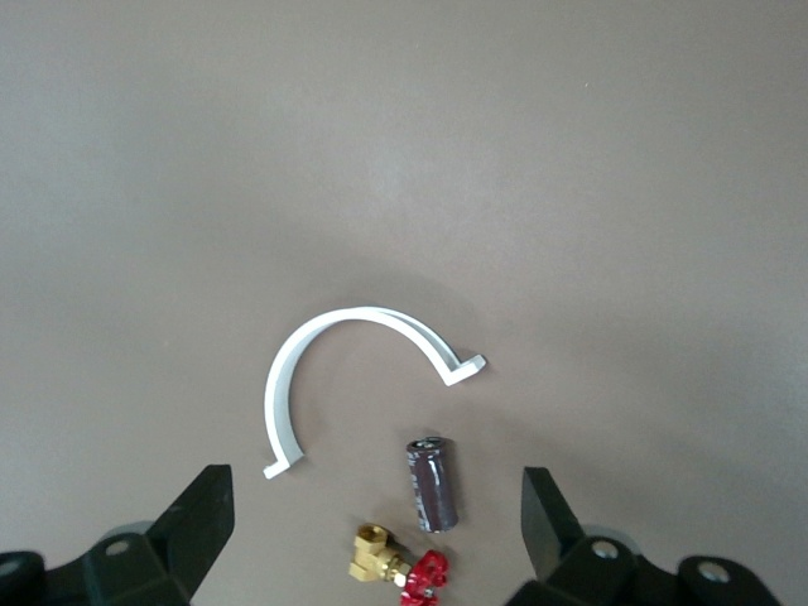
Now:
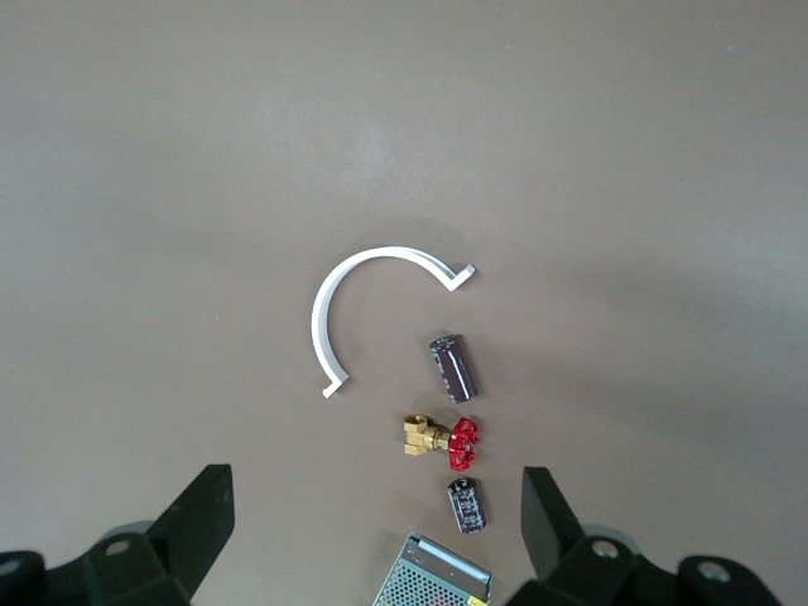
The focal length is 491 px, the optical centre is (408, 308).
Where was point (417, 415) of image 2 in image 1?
[375, 526]
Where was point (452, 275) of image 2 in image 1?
[454, 365]
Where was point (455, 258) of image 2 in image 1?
[462, 340]
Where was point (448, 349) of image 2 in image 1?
[431, 459]
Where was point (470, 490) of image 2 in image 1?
out of view
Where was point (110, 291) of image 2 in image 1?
[55, 284]
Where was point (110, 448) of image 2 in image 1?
[17, 467]
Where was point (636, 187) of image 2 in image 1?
[725, 303]
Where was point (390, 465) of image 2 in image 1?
[331, 578]
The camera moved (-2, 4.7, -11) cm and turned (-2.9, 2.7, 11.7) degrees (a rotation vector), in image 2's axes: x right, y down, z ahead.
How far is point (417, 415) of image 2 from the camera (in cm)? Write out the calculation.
In image 1: (375, 526)
Lens distortion: small
Without the rotation = (375, 526) rotated by (2.9, -2.7, -11.7) degrees = (394, 502)
Shift in y = 502 - 415 = 87 px
Pixels from centre = 502 - 308 = 194 px
Depth = (focal length * move down - pixels from centre * move ahead) / shift = (491 * 4.7 - 194 * (-11)) / 87 = (2307.7 - (-2134)) / 87 = 4441.7 / 87 = 51.1 cm
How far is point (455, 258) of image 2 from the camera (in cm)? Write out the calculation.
In image 1: (462, 340)
Lens distortion: small
Without the rotation = (462, 340) rotated by (2.9, -2.7, -11.7) degrees = (442, 306)
Shift in y = 306 - 258 = 48 px
Pixels from centre = 306 - 308 = -2 px
Depth = (focal length * move down - pixels from centre * move ahead) / shift = (491 * 4.7 - (-2) * (-11)) / 48 = (2307.7 - 22) / 48 = 2285.7 / 48 = 47.6 cm
